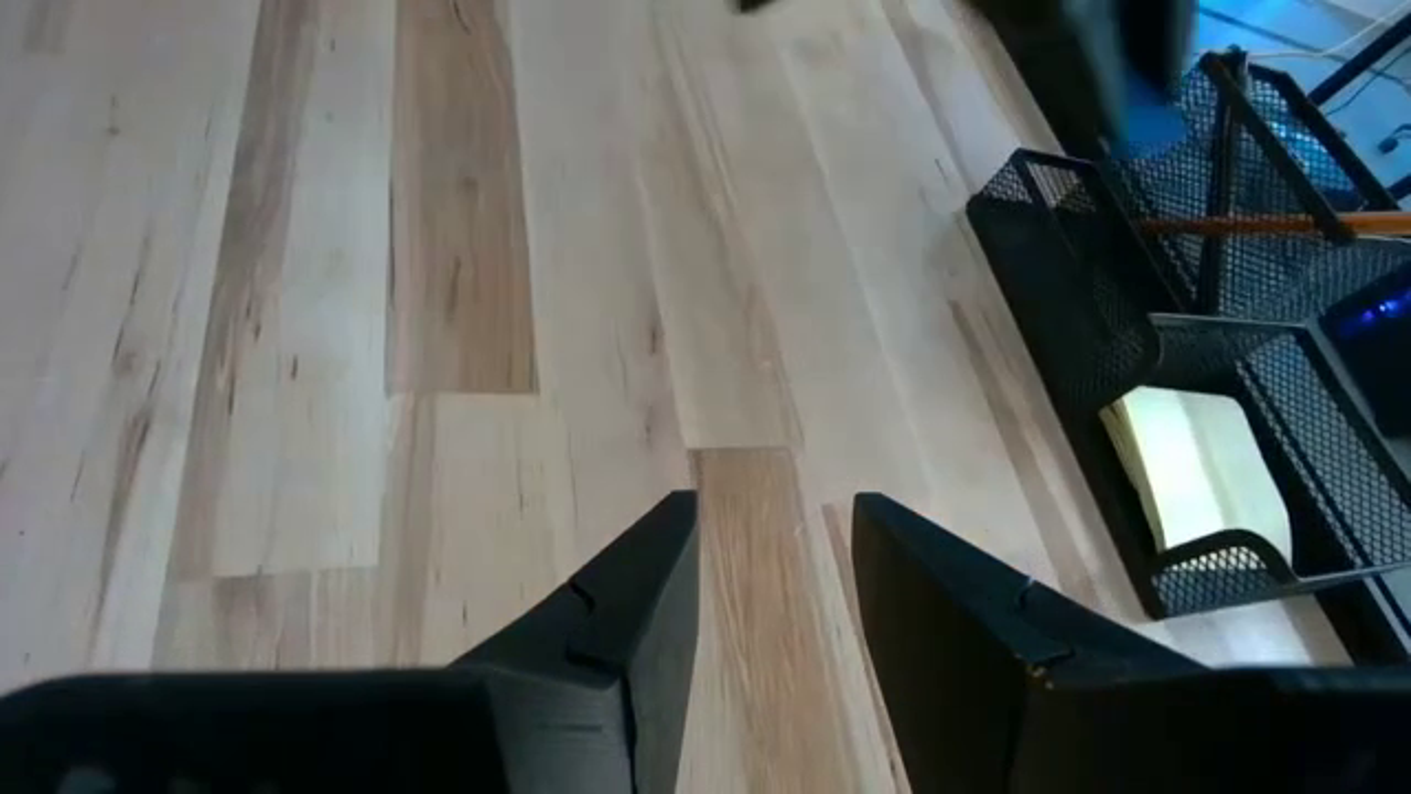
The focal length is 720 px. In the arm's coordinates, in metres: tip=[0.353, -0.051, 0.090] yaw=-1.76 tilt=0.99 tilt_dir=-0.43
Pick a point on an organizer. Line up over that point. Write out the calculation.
Organizer: pixel (1094, 298)
Spot straight below the gripper: (630, 665)
Offset right in the picture ≈ 0.167 m
Offset up in the picture ≈ 0.145 m
Picture right, in the arm's axes = (cos(yaw), sin(yaw)) = (cos(-1.76), sin(-1.76)) = (-0.188, -0.982)
Picture up, in the arm's axes = (-sin(yaw), cos(yaw)) = (0.982, -0.188)
Move = offset right * picture right + offset up * picture up = 0.167 * (-0.188, -0.982) + 0.145 * (0.982, -0.188) = (0.111, -0.191) m
Target = tip + move = (0.353, -0.051) + (0.111, -0.191) = (0.464, -0.242) m
Distance to move = sqrt(0.111^2 + (-0.191)^2) = 0.221 m
Already lined up (within 0.02 m)? 0.221 >= 0.02, so no
